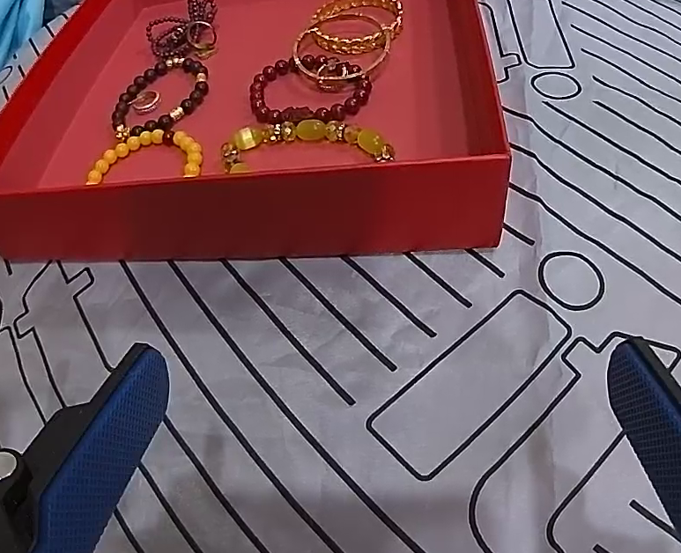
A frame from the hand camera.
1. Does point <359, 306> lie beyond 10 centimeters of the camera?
yes
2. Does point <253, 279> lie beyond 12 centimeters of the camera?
yes
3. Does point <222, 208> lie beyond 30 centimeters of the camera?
no
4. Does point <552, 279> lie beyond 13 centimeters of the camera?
yes
